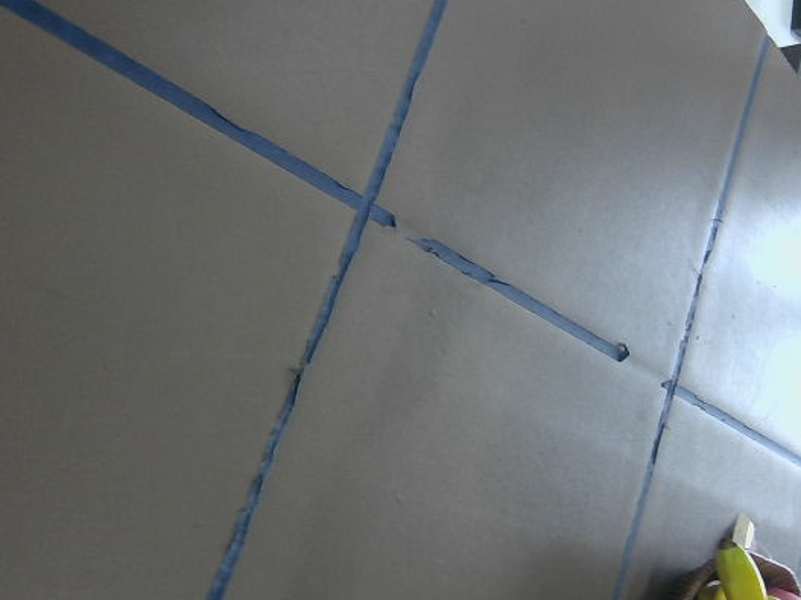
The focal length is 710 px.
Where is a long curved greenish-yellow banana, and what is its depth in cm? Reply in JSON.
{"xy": [737, 570], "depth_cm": 62.4}
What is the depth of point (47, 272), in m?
0.328
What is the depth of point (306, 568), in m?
0.424
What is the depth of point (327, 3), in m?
0.416
